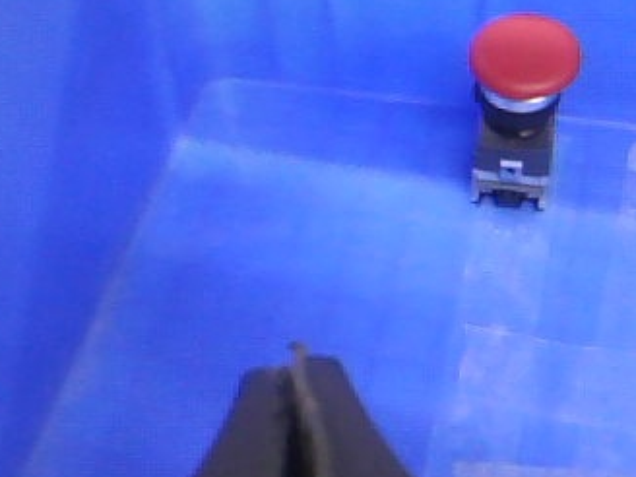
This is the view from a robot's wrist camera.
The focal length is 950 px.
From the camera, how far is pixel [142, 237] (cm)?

38.1 cm

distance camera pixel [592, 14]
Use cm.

34.0 cm

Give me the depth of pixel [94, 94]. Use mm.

333 mm

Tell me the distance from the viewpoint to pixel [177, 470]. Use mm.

327 mm

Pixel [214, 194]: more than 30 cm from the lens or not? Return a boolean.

true

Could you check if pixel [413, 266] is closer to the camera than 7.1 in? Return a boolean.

false

